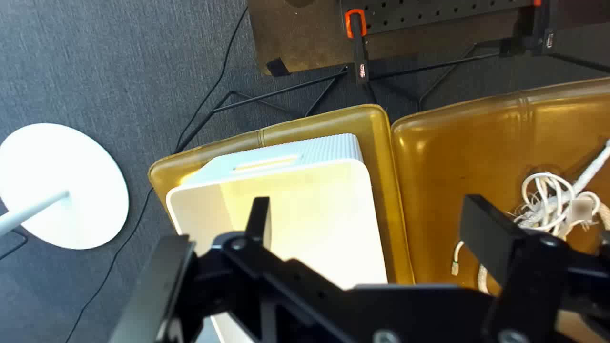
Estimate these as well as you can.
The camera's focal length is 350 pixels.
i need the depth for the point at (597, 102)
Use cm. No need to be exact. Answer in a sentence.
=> In camera coordinates, the point at (597, 102) has a depth of 57 cm.
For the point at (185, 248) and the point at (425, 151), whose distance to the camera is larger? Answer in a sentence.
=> Of the two, the point at (185, 248) and the point at (425, 151), the farther is the point at (425, 151).
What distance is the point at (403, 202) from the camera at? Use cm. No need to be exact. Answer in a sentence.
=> The point at (403, 202) has a depth from the camera of 64 cm.
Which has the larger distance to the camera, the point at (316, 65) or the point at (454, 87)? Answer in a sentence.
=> In terms of distance to the camera, between the point at (316, 65) and the point at (454, 87) the larger belongs to the point at (454, 87).
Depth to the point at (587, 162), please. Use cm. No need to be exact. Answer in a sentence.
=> The distance between the lens and the point at (587, 162) is 60 cm.
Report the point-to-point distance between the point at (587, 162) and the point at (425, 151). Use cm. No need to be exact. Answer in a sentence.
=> The direct distance between the point at (587, 162) and the point at (425, 151) works out to 27 cm.
